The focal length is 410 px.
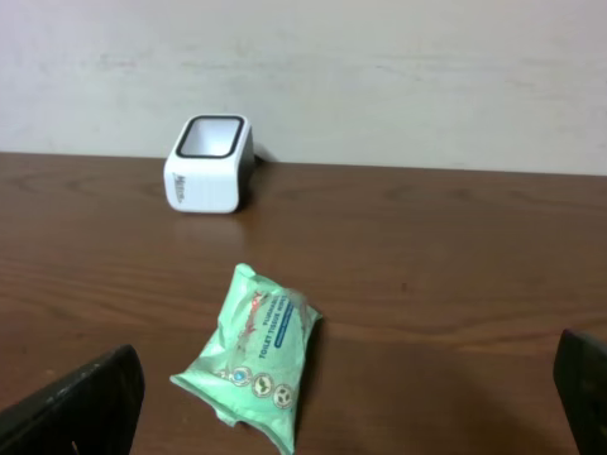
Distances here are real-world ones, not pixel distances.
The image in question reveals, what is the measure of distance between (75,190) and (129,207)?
0.350ft

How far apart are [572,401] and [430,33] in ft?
1.620

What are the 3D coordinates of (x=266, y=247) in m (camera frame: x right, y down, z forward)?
(-0.038, 0.020, 0.429)

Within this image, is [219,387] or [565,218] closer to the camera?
[219,387]

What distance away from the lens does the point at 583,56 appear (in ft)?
1.505

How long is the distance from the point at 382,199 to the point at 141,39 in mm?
387

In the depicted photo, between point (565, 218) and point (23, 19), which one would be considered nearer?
point (565, 218)

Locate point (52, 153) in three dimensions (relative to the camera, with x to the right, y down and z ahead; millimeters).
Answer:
(-401, -119, 690)

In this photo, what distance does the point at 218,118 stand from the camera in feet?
1.728

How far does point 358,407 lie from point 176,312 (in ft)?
0.571

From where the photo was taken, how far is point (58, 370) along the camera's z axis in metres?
0.311

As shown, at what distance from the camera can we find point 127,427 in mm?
93

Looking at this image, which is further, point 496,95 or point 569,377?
point 496,95

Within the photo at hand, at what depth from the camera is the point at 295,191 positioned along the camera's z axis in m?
0.533

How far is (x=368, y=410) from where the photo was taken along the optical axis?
0.859ft

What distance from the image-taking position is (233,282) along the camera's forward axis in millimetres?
310

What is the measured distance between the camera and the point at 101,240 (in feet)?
1.503
